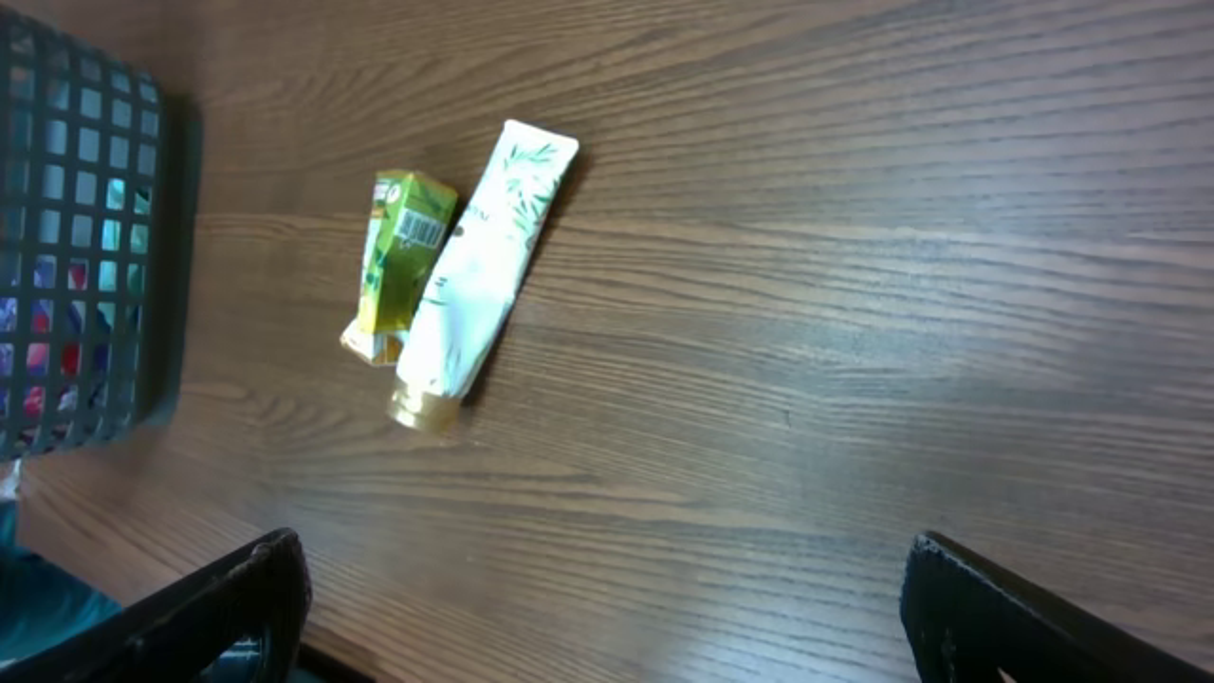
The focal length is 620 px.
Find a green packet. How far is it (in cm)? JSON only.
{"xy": [414, 200], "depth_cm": 41.3}
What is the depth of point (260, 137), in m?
0.566
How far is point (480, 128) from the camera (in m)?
0.446
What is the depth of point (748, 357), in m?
0.353
